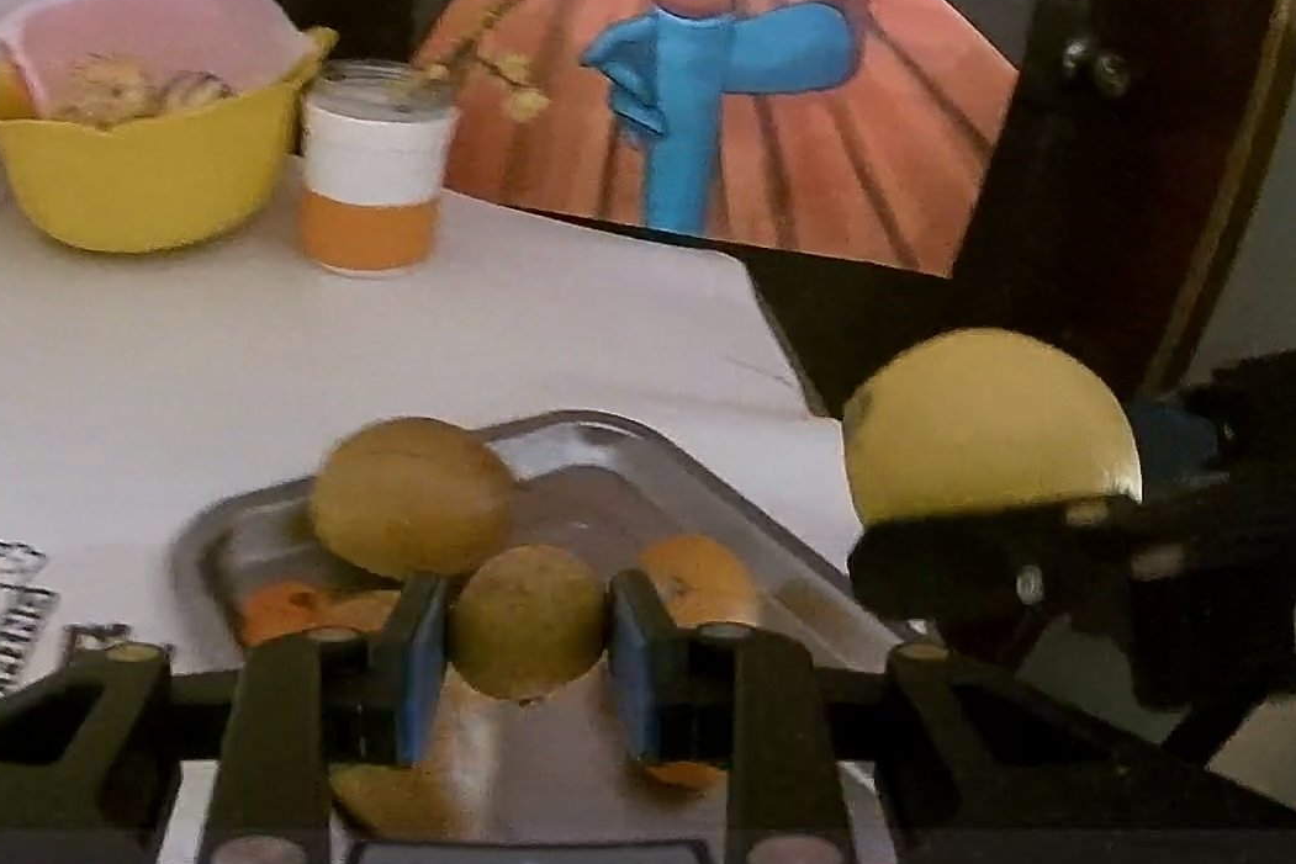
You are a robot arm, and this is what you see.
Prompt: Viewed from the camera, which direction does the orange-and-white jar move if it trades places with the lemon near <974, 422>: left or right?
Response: right

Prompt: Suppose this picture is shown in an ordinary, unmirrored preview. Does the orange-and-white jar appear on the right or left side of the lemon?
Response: left

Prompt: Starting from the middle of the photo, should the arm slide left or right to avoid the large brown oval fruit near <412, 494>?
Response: right

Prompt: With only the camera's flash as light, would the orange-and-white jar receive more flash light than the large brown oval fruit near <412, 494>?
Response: no

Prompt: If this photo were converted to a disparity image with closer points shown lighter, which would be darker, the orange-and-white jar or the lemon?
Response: the orange-and-white jar

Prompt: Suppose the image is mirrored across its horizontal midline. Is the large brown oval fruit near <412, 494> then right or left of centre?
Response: left

